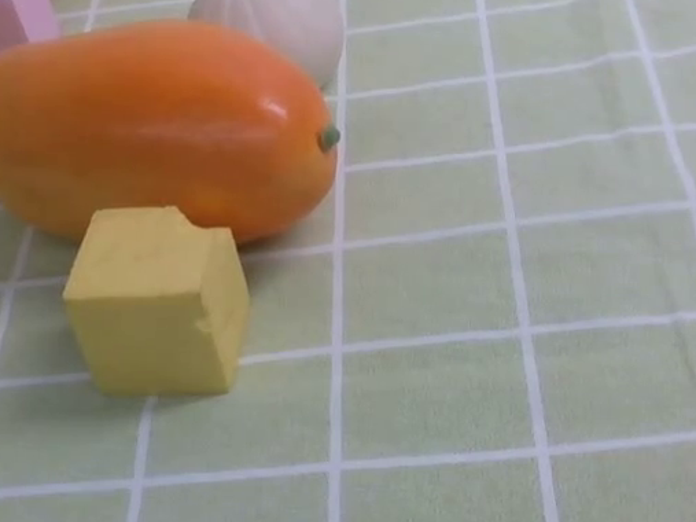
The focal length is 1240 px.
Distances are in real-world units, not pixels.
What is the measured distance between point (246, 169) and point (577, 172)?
9.1 centimetres

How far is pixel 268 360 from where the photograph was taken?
0.311 metres

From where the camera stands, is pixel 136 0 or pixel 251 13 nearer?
pixel 251 13

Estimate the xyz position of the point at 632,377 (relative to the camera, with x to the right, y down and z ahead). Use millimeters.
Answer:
(64, 26, 284)

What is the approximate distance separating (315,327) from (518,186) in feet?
0.235

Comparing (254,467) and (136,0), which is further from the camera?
(136,0)

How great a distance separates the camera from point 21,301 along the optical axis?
34.8cm

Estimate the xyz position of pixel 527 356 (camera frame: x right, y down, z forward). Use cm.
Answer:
(4.2, 2.3, 29.6)

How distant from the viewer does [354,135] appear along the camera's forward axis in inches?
14.91

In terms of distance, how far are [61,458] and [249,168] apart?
8.7 cm

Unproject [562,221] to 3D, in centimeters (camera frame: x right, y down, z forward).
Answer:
(5.6, -1.0, 32.9)

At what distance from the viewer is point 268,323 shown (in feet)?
1.058

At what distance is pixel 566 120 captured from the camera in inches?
14.31

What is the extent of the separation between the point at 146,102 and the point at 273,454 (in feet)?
0.324

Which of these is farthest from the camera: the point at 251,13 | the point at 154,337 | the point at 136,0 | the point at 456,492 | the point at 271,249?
the point at 136,0

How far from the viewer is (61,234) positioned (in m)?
0.350

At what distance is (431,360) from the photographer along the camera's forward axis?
0.984 ft

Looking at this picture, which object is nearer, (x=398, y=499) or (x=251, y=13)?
(x=398, y=499)

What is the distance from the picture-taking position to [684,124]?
350mm

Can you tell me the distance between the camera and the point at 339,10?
1.319 ft

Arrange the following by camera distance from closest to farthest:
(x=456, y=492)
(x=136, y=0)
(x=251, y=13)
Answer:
(x=456, y=492), (x=251, y=13), (x=136, y=0)

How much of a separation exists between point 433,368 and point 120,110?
106 millimetres
